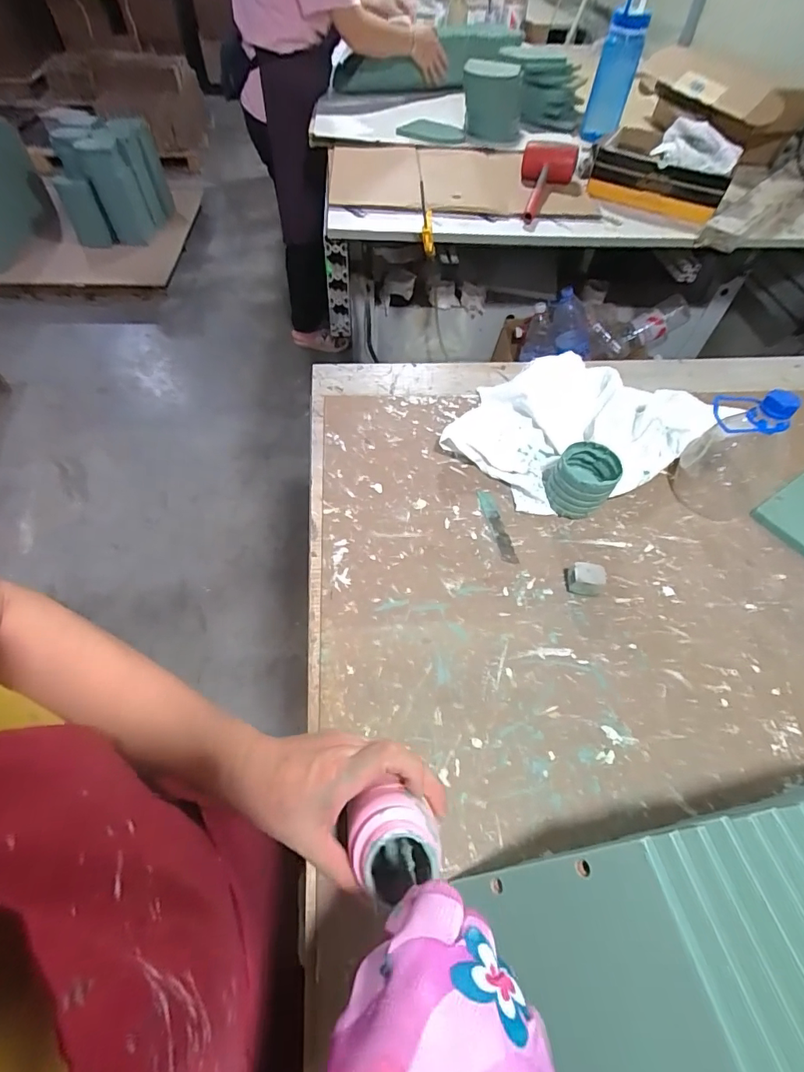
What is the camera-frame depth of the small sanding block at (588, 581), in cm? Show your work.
Opposite edges: (565, 579), (606, 579)
Real size parallel to the image plane: about 4.1 cm
Size in the image = 606 - 565 = 41 px
Focal length: about 470 px
Depth = focal length * real size / size in the image = 470 * 4.1 / 41 = 47.0 cm
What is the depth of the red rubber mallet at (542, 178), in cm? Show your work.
Opposite edges: (529, 141), (529, 224)
Real size parallel to the image plane: about 18.7 cm
Size in the image = 224 - 141 = 83 px
Depth = focal length * real size / size in the image = 470 * 18.7 / 83 = 105.9 cm
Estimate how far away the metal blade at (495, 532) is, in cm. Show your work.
Opposite edges: (481, 490), (511, 564)
Real size parallel to the image plane: about 8.8 cm
Size in the image = sqrt((511 - 481)^2 + (564 - 490)^2) = 80 px
Depth = focal length * real size / size in the image = 470 * 8.8 / 80 = 51.7 cm
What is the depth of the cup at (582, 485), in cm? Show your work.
Opposite edges: (552, 509), (613, 452)
Real size parallel to the image plane: about 9.5 cm
Size in the image = sqrt((613 - 552)^2 + (509 - 452)^2) = 83 px
Depth = focal length * real size / size in the image = 470 * 9.5 / 83 = 53.8 cm
